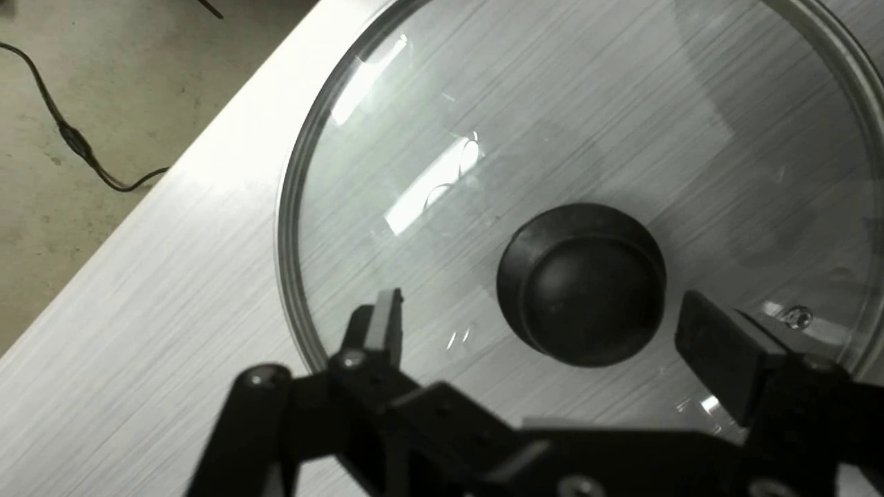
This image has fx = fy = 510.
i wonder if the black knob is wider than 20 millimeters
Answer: yes
